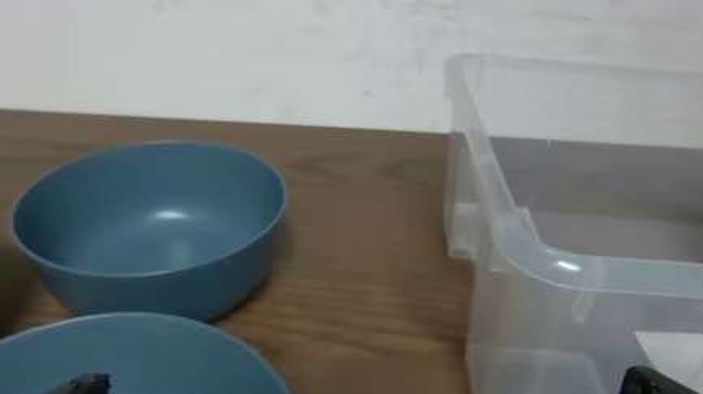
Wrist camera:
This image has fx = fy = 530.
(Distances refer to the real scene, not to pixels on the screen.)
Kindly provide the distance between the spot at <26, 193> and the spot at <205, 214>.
About 12.5 cm.
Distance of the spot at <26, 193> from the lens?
Maybe 32.8 cm.
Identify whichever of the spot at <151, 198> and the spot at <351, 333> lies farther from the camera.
The more distant is the spot at <151, 198>.
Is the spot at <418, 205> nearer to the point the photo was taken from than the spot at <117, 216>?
No
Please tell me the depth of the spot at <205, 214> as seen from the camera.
It's 41.5 cm away.
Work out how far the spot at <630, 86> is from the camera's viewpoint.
About 41.3 cm from the camera.
